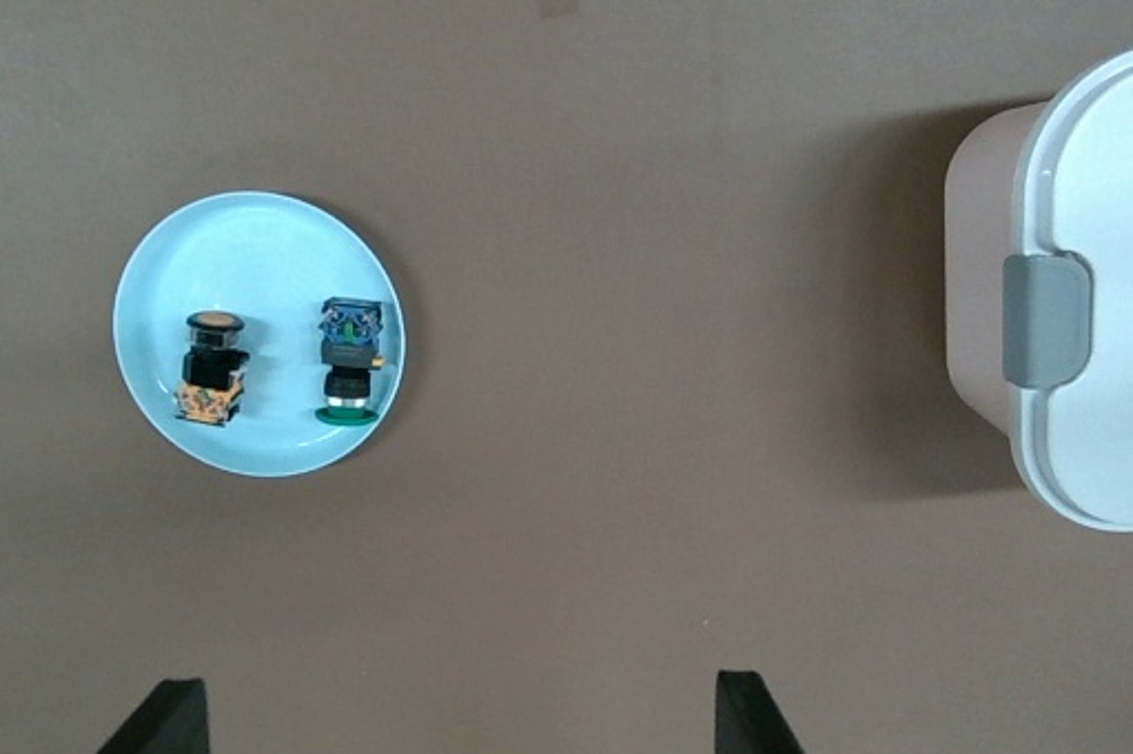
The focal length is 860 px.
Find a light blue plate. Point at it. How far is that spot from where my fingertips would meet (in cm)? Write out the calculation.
Where the fingertips would meet: at (467, 691), depth ~ 16.4 cm
Light blue plate: at (260, 256), depth ~ 54.6 cm
Forward = object depth - fingertip depth = 54.6 - 16.4 = 38.2 cm
Right of the fingertips ~ -15.6 cm
Down from the fingertips ~ -13.3 cm
Total distance = sqrt(forward**2 + right**2 + down**2) = sqrt(38.2**2 + (-15.6)**2 + (-13.3)**2) = 43.4 cm
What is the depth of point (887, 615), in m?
0.605
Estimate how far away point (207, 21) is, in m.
0.513
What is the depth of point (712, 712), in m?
0.624
